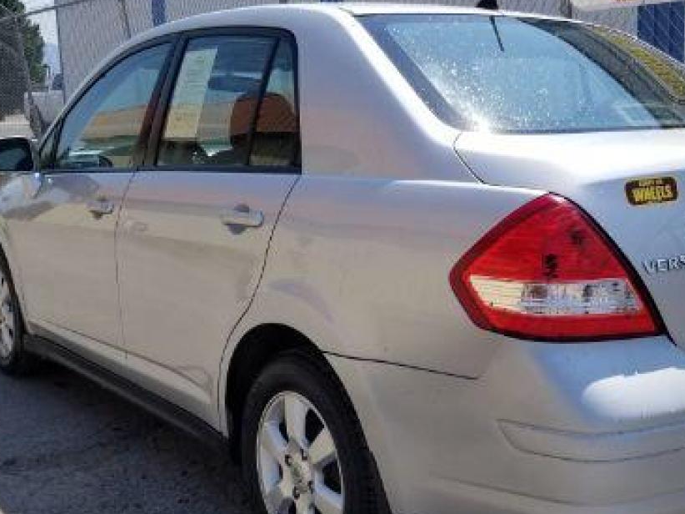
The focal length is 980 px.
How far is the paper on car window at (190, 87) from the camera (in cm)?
346.1
